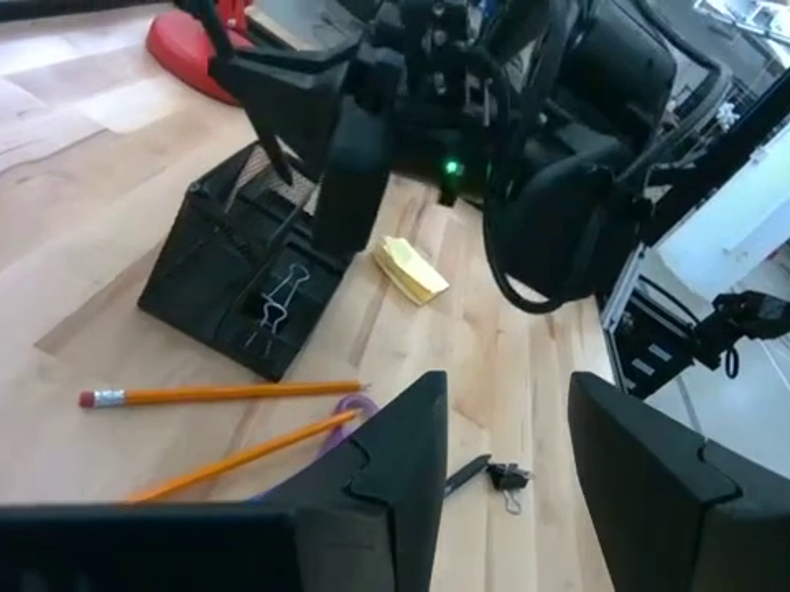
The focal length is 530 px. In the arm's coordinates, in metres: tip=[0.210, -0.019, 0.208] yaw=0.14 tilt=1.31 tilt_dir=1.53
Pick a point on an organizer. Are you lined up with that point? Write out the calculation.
Organizer: at (244, 262)
Spot straight below the gripper: below the image
Offset right in the image ≈ -0.063 m
Offset up in the image ≈ 0.226 m
Image right, in the arm's axes = (cos(yaw), sin(yaw)) = (cos(0.14), sin(0.14)) = (0.990, 0.140)
Image up, in the arm's axes = (-sin(yaw), cos(yaw)) = (-0.140, 0.990)
Move = offset right × image right + offset up × image up = -0.063 × (0.990, 0.140) + 0.226 × (-0.140, 0.990) = (-0.094, 0.215) m
Goal = tip + move = (0.210, -0.019) + (-0.094, 0.215) = (0.116, 0.196) m
Length of the move = √((-0.094)² + 0.215²) = 0.235 m
Lined up (within 0.02 m)? 0.235 ≥ 0.02, so no
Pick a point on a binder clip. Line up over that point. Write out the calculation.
Binder clip: at (282, 305)
Spot straight below the gripper: below the image
Offset right in the image ≈ -0.028 m
Offset up in the image ≈ 0.217 m
Image right, in the arm's axes = (cos(yaw), sin(yaw)) = (cos(0.14), sin(0.14)) = (0.990, 0.140)
Image up, in the arm's axes = (-sin(yaw), cos(yaw)) = (-0.140, 0.990)
Move = offset right × image right + offset up × image up = -0.028 × (0.990, 0.140) + 0.217 × (-0.140, 0.990) = (-0.058, 0.211) m
Goal = tip + move = (0.210, -0.019) + (-0.058, 0.211) = (0.152, 0.192) m
Length of the move = √((-0.058)² + 0.211²) = 0.219 m
Lined up before moving (within 0.02 m)? 0.219 ≥ 0.02, so no
